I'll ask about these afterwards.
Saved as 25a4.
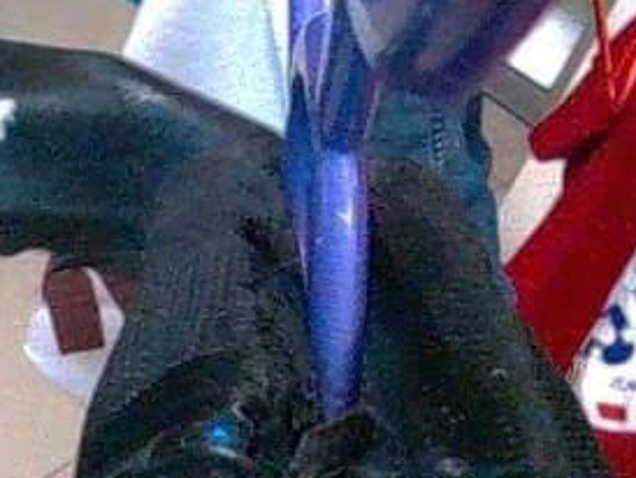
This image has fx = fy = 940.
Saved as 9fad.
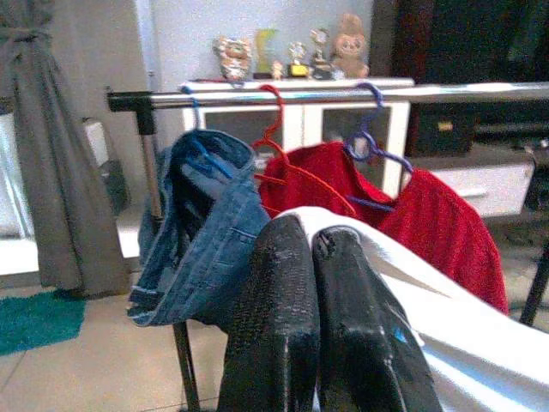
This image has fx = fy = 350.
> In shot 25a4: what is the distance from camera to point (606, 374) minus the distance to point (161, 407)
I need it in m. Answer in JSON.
{"result_m": 0.547}
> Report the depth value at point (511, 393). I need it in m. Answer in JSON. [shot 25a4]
{"result_m": 0.065}
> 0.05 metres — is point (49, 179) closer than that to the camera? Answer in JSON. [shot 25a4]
{"result": false}
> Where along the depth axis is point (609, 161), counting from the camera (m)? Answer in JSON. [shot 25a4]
{"result_m": 0.642}
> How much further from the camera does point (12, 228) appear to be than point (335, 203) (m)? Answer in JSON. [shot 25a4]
{"result_m": 0.047}
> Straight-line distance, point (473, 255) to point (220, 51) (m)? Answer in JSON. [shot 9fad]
{"result_m": 0.989}
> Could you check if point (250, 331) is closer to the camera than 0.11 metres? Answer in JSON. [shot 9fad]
{"result": true}
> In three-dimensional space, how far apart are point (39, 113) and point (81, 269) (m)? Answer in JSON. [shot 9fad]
{"result_m": 0.545}
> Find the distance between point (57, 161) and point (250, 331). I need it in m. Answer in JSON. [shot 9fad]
{"result_m": 1.255}
